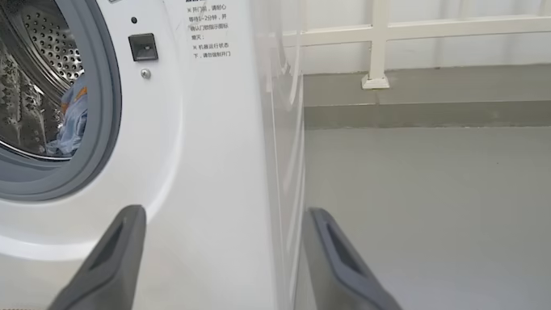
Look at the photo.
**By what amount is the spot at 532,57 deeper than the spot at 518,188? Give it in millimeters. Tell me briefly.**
The gap is 318 mm.

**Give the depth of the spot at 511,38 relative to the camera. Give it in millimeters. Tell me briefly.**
Roughly 1166 mm.

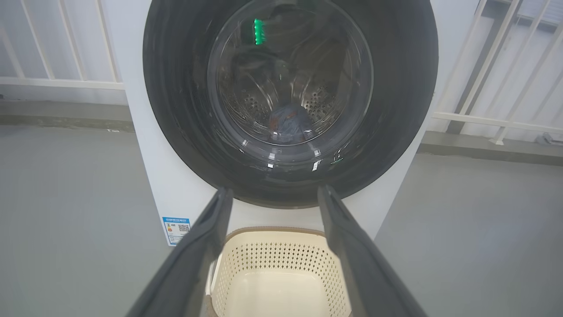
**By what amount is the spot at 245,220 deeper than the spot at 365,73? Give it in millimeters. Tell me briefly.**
The gap is 163 mm.

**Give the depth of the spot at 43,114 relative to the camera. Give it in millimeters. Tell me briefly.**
Roughly 992 mm.

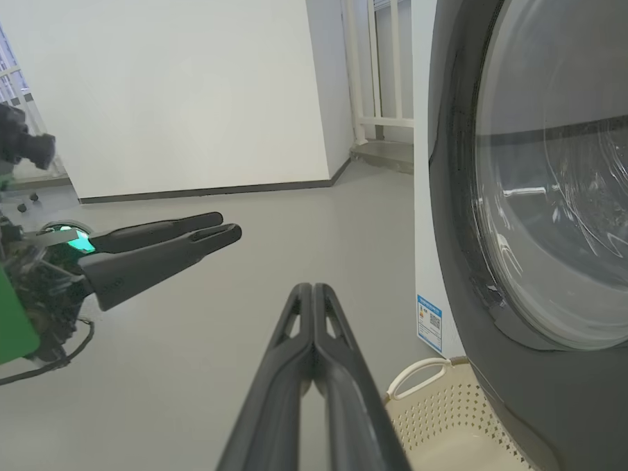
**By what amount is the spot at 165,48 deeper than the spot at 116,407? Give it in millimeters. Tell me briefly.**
The gap is 1009 mm.

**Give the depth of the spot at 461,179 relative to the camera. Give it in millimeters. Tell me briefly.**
Roughly 442 mm.

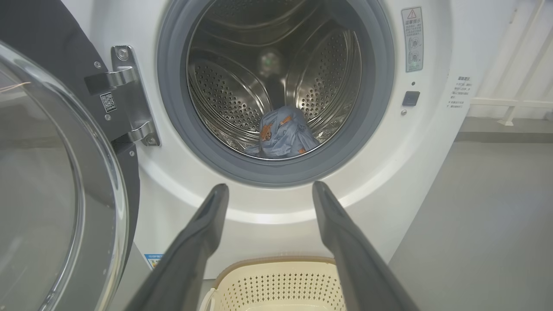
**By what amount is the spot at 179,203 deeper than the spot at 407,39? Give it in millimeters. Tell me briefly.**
The gap is 101 mm.

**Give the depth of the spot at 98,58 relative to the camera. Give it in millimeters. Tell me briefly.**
Roughly 216 mm.

